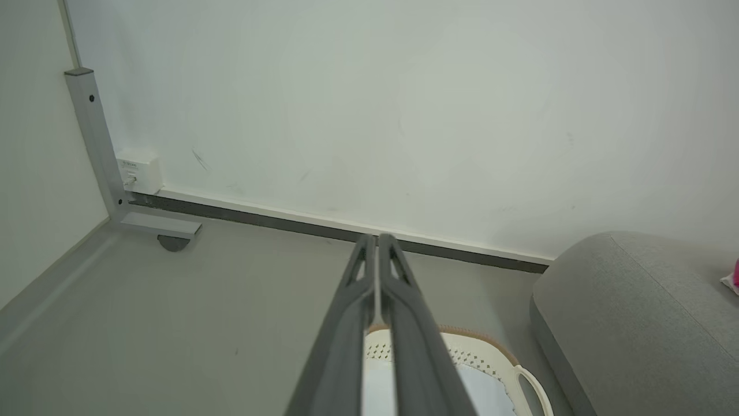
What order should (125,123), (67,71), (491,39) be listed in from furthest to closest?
(125,123) > (491,39) > (67,71)

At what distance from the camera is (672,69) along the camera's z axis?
581 millimetres

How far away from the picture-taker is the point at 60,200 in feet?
1.54

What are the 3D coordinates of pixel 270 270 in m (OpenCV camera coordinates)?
(-0.247, 0.120, 0.695)

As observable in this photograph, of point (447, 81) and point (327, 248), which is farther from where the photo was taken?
point (327, 248)

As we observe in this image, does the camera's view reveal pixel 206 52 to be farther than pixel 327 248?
No

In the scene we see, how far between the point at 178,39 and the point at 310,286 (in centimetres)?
59.6

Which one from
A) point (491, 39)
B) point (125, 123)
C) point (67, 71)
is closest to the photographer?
point (67, 71)

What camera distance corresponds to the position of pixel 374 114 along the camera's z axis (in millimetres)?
641

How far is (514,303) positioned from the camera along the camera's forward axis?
794 millimetres

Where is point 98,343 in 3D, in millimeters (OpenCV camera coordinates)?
(-481, 216, 471)

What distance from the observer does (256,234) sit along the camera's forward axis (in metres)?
0.78

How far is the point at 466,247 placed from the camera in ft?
2.79

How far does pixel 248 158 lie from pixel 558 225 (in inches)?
34.94

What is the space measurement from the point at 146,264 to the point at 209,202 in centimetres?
21.0

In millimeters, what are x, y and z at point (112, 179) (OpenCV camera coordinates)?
(-535, -86, 562)

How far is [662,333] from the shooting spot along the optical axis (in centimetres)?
40.7

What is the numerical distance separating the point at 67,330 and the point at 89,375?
0.359 ft

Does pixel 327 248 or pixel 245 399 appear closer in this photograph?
pixel 245 399

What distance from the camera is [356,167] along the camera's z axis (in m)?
0.71

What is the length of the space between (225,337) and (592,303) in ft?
2.31

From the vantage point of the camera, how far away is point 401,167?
2.348 ft

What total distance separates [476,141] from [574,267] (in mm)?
351
